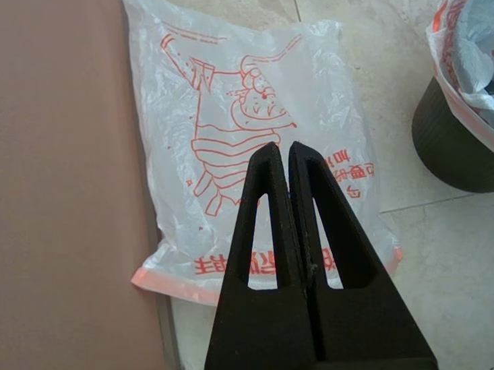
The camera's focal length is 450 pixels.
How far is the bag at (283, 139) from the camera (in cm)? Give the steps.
Real size ~ 32.9 cm
Edge pixels: (143, 145), (368, 136)
Size in pixels = sqrt((368 - 143)**2 + (145 - 136)**2) = 225 px
Distance from the camera = focal length * real size / size in pixels = 450 * 32.9 / 225 = 65.8 cm
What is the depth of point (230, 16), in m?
0.841
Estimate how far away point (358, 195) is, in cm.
60.7
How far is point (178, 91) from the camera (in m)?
0.588
